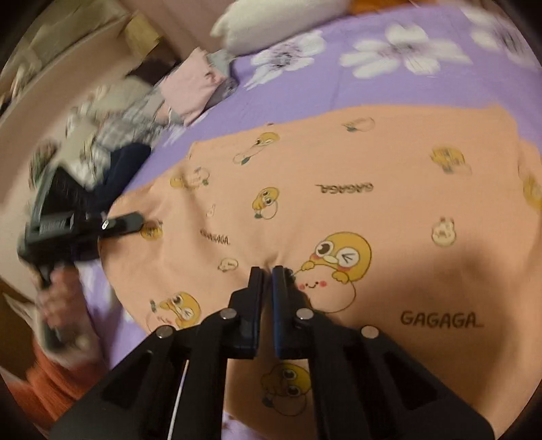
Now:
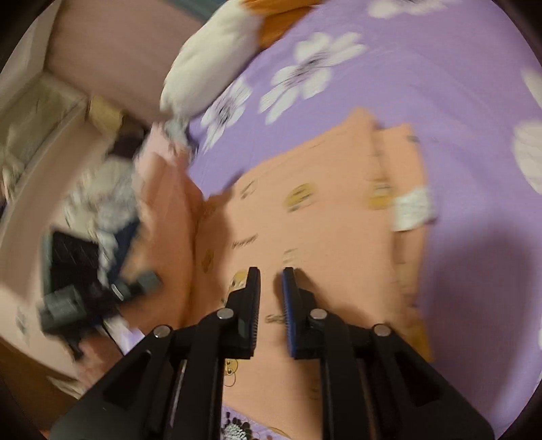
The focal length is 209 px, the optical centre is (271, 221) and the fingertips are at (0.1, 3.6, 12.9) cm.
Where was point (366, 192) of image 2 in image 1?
[521, 186]
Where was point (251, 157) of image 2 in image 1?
[335, 100]
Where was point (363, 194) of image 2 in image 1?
[518, 187]
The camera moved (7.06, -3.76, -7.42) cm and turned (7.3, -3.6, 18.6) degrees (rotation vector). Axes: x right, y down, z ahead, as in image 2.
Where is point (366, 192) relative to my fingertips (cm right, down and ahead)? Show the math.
In image 1: (521, 186)
Lens distortion: too large to triangulate
Depth by eye ≈ 11.8 cm
Right of the camera ≈ 5.8 cm
Down from the camera ≈ -1.8 cm
From the fingertips = (right, down, depth) − fingertips = (5.8, -1.8, 11.8) − (0.1, 3.6, 12.9) = (5.7, -5.4, -1.1) cm
Is that point where the fingertips would close? no
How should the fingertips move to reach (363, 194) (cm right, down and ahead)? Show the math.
In image 1: (518, 187)
Lens distortion: too large to triangulate
Depth by eye ≈ 11.9 cm
Right of the camera ≈ 5.7 cm
Down from the camera ≈ -1.7 cm
From the fingertips = (right, down, depth) − fingertips = (5.7, -1.7, 11.9) − (0.1, 3.6, 12.9) = (5.6, -5.3, -1.0) cm
Is that point where the fingertips would close? no
